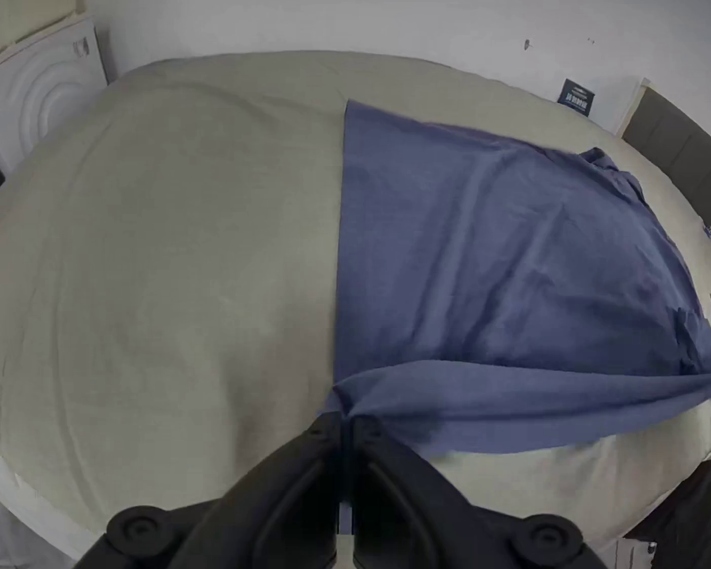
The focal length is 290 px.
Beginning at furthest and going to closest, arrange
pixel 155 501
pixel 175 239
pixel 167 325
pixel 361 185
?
pixel 361 185, pixel 175 239, pixel 167 325, pixel 155 501

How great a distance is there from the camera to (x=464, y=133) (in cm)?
34.2

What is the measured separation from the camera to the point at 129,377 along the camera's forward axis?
0.149 metres

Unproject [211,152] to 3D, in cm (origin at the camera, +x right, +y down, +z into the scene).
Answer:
(-17.0, -15.9, 29.3)

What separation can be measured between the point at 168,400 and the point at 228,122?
36.4cm

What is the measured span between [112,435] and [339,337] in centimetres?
17.4

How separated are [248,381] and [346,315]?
78mm

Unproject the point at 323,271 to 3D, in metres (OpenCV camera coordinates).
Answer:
(-0.024, -0.010, 0.214)

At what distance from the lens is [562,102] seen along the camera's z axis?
829 millimetres

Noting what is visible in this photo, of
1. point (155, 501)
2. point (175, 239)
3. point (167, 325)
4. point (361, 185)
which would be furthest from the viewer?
point (361, 185)

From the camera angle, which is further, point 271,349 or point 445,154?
point 445,154

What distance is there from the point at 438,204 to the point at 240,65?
27.86 inches

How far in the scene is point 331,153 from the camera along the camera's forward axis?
0.992ft

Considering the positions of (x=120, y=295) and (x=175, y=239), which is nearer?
(x=120, y=295)

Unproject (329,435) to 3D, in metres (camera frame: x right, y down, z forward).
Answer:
(-0.009, 0.051, 0.089)

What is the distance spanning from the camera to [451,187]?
270mm

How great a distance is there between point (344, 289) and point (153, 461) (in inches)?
6.94

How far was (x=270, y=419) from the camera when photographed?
15.4cm

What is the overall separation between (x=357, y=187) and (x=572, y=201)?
0.282m

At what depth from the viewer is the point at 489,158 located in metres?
0.302

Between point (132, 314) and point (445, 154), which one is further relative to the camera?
point (445, 154)

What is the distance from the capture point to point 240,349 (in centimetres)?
17.3

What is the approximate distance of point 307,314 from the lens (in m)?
0.193
